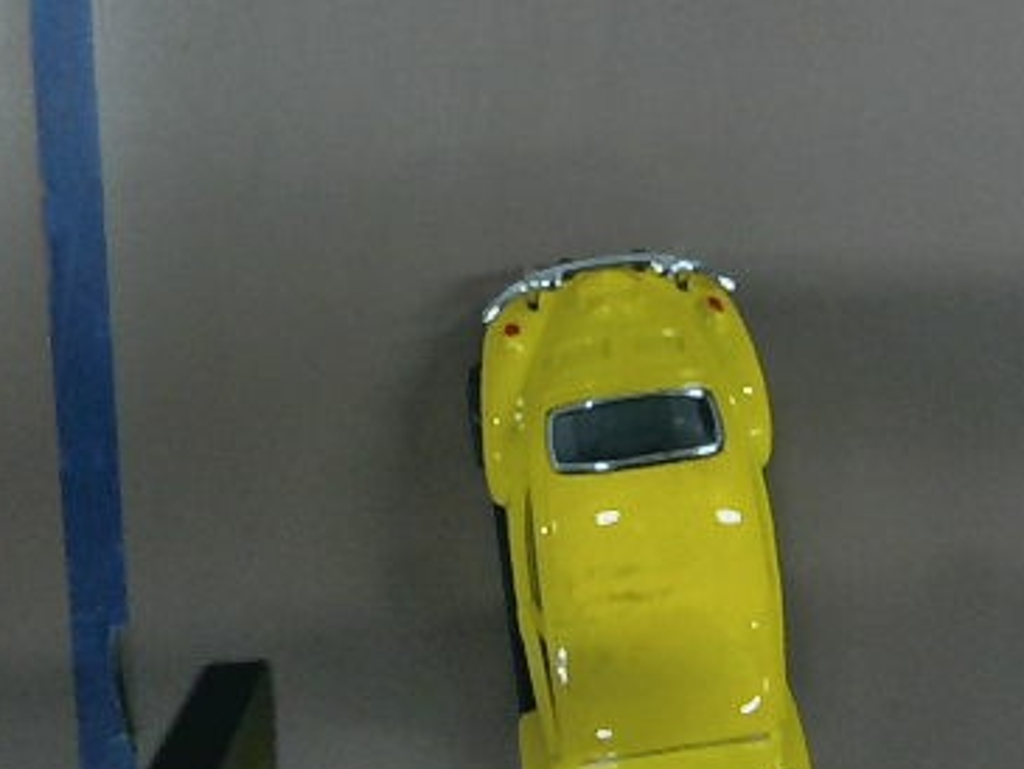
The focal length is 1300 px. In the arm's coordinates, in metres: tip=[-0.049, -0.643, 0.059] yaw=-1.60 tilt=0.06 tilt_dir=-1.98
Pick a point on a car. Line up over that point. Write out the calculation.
Car: at (621, 422)
Spot straight below the gripper: (628, 589)
Gap right in the picture ≈ -0.001 m
Gap up in the picture ≈ 0.024 m
Picture right, in the arm's axes = (cos(yaw), sin(yaw)) = (cos(-1.60), sin(-1.60)) = (-0.029, -1.000)
Picture up, in the arm's axes = (-sin(yaw), cos(yaw)) = (1.000, -0.029)
Move = gap right · picture right + gap up · picture up = -0.001 · (-0.029, -1.000) + 0.024 · (1.000, -0.029) = (0.024, 0.000) m
Target = tip + move = (-0.049, -0.643) + (0.024, 0.000) = (-0.025, -0.643) m
Length of the move = √(0.024² + 0.000²) = 0.024 m
Lined up before moving (within 0.02 m)? 0.024 ≥ 0.02, so no
